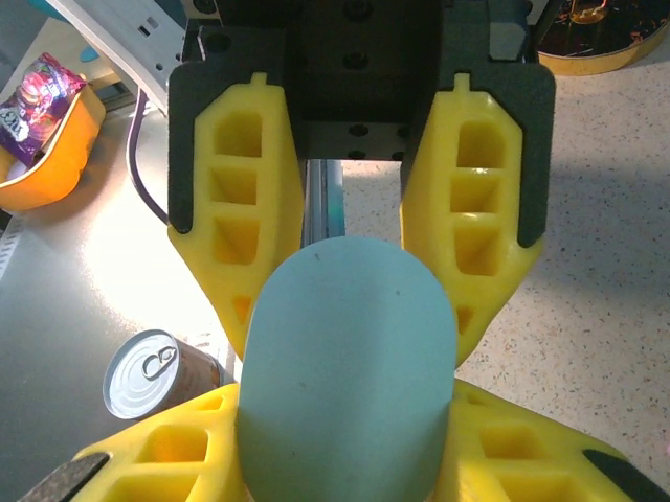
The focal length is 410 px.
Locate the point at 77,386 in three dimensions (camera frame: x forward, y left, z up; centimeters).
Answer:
(43.5, 27.7, -14.1)

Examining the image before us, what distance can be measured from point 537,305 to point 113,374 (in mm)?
358

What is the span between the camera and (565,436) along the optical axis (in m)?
0.065

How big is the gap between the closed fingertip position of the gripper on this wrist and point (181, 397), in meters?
0.280

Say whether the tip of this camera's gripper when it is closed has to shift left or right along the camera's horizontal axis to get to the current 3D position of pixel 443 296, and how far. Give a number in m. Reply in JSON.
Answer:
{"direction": "right", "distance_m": 0.019}

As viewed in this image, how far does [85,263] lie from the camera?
0.537 m

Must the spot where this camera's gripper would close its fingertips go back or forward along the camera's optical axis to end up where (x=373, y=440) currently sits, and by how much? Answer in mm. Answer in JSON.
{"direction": "back", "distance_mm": 20}

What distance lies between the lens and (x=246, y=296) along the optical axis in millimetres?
91

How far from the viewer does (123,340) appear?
0.449m

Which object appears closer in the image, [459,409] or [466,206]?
[459,409]

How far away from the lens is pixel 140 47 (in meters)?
0.310

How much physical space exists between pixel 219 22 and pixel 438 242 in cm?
7.5

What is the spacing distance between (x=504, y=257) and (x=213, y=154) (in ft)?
0.224

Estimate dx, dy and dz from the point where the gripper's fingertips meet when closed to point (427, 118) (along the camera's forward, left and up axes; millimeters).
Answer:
(2, -20, 66)

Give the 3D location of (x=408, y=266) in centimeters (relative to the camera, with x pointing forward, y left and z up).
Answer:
(7.7, -1.4, -0.2)

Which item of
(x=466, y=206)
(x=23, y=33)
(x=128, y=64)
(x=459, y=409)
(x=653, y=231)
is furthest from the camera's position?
(x=23, y=33)

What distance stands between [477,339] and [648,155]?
15.39 inches

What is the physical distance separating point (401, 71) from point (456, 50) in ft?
0.081

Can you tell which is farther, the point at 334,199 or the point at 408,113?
the point at 334,199

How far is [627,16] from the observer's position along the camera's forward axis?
0.434m

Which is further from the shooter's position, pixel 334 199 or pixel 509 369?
pixel 334 199

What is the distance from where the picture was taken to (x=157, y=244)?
0.512 m

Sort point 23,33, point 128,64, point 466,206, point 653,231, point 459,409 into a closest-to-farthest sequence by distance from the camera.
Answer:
point 459,409 → point 466,206 → point 128,64 → point 653,231 → point 23,33

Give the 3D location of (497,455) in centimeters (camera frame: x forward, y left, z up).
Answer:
(6.1, -2.4, -3.0)

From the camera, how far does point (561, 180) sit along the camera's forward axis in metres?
0.383

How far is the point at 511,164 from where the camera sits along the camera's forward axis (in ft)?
0.291

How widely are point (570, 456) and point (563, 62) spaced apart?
490mm
